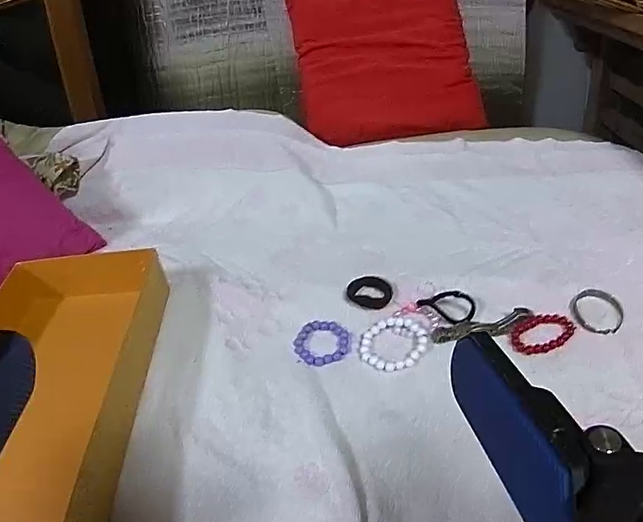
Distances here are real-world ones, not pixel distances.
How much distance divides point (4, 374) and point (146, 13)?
47.14 inches

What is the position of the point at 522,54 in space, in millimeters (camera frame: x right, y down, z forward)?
(538, -505, 1110)

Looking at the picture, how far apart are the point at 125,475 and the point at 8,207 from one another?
16.39 inches

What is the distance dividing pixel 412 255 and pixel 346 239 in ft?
0.302

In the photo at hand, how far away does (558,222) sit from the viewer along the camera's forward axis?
61.6 centimetres

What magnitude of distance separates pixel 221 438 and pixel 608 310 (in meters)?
0.417

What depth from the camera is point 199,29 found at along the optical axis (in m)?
1.078

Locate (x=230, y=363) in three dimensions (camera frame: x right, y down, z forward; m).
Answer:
(-0.086, 0.102, 0.468)

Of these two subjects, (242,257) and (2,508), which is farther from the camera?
(242,257)

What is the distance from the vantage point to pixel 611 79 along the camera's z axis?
1105 mm

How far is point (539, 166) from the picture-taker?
756mm

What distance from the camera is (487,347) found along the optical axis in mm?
100

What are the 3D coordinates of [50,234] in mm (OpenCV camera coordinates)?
(-373, -29, 605)

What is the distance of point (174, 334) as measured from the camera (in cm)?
50.1

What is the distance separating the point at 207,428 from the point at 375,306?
0.215 metres

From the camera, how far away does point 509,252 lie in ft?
1.884

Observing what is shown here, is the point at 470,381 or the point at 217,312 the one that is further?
the point at 217,312

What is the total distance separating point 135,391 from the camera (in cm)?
42.2

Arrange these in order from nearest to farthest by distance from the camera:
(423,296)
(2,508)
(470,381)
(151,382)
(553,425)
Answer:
(553,425) → (470,381) → (2,508) → (151,382) → (423,296)

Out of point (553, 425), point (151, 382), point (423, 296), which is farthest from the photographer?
point (423, 296)

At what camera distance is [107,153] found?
2.514 feet

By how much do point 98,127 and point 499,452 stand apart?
3.050ft

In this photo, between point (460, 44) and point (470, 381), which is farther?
point (460, 44)
